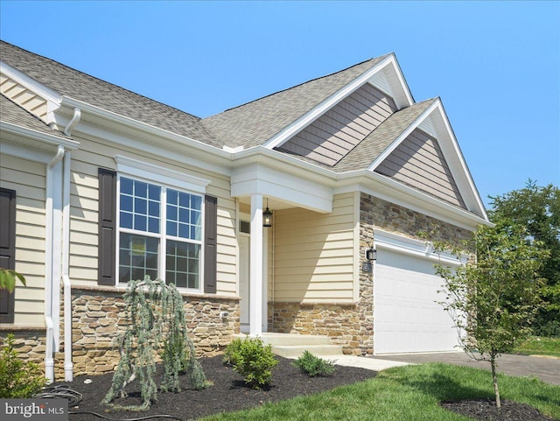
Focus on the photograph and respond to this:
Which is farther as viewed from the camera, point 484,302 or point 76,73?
point 76,73

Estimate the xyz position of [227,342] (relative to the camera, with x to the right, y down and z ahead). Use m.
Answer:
(-0.99, 2.50, 11.58)

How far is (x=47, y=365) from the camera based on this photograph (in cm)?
855

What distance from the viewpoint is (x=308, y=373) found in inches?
362

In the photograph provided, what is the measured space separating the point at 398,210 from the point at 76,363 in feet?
28.2

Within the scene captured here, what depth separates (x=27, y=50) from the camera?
12086mm

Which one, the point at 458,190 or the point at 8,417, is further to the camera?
the point at 458,190

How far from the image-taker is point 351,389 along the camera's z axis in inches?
318

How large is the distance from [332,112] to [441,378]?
7.39 m

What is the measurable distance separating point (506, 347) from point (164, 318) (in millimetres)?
4278

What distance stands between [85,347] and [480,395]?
575 cm

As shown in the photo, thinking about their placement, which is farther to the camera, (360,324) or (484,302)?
(360,324)

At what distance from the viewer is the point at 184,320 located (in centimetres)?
797

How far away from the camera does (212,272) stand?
11500 millimetres

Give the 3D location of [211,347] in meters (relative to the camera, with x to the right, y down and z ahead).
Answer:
(-1.27, 2.52, 11.28)

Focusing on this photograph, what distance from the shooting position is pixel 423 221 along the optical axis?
15859mm

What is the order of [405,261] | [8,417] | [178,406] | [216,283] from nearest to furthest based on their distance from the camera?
[8,417]
[178,406]
[216,283]
[405,261]

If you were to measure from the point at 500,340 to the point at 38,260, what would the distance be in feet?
20.9

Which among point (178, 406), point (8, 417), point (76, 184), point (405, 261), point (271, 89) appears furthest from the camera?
point (271, 89)

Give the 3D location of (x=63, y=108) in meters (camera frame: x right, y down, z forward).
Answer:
(-3.27, -1.53, 9.22)

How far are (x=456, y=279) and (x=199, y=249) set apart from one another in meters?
5.14

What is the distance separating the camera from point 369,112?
16.1m

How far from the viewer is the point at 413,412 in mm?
7184
